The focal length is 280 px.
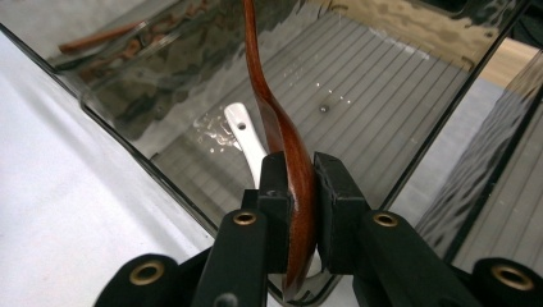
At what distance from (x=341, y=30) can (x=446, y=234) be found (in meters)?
0.227

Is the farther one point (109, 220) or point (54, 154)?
point (54, 154)

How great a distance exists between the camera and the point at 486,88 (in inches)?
8.97

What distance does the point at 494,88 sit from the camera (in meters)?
0.227

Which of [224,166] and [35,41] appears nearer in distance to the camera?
[224,166]

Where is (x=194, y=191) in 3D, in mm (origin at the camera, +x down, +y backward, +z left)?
(27, -198, 55)

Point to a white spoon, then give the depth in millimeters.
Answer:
[247,137], 209 millimeters

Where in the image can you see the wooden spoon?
[269, 96]

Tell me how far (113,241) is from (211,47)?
0.522ft

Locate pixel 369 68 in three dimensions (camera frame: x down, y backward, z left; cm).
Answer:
(-7.6, -24.8, -8.8)

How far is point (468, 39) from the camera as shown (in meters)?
0.232

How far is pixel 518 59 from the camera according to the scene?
9.18 inches

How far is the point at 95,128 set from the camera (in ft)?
0.759

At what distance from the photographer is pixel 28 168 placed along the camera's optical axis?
216 mm

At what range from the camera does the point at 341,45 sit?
26.5 cm

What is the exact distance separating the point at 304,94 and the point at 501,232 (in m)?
0.165

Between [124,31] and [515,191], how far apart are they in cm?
36.6

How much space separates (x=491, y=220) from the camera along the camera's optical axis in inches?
6.87

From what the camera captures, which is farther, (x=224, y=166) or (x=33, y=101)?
(x=33, y=101)
